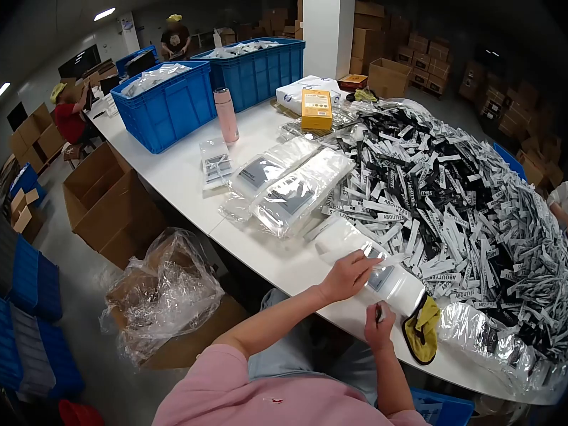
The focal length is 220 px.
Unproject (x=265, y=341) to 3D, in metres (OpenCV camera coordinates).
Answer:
(-0.031, 0.227, 0.336)

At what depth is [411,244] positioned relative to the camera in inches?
21.57

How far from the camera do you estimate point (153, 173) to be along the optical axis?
2.606ft

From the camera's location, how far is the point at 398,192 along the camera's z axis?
0.619 metres

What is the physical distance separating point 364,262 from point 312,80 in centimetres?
107.4

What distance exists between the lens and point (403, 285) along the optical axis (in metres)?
0.465

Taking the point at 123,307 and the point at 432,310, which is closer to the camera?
the point at 432,310

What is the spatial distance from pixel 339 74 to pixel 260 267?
9.203ft

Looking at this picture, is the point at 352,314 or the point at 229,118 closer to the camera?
the point at 352,314

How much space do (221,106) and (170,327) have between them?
0.821 m

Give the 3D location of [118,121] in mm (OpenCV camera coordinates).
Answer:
(-1297, -715, 1223)

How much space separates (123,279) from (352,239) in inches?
33.16

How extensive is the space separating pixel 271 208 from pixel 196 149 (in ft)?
1.643

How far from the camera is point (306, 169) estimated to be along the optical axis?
63.7 cm

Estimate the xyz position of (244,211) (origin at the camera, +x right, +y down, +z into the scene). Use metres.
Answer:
(-0.115, -0.005, 0.634)

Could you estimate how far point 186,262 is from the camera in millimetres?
870

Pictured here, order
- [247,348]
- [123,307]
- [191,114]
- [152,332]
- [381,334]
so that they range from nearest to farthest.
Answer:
[247,348]
[381,334]
[152,332]
[123,307]
[191,114]

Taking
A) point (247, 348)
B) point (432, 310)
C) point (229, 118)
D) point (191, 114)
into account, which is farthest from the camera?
point (191, 114)

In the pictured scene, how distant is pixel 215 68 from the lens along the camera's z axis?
2.856 ft

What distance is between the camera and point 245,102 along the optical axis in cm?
102.8

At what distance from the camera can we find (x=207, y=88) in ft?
2.871

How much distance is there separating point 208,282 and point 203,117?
0.780 meters

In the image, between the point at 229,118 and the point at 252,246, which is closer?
the point at 252,246
